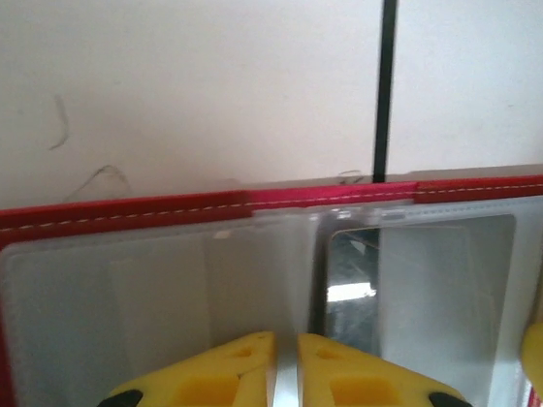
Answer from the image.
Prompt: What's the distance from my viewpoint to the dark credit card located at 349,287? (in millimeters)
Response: 99 millimeters

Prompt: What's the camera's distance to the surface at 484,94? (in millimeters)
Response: 99 millimeters

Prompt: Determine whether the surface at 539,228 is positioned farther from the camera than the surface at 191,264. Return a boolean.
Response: True

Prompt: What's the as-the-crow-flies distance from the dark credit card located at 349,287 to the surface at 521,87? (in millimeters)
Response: 71 millimeters

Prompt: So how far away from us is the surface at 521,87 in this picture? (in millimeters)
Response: 102 millimeters

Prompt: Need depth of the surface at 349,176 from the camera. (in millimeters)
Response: 93 millimeters

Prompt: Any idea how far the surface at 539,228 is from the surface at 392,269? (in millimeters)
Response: 51 millimeters

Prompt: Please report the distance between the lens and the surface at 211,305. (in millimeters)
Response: 89 millimeters

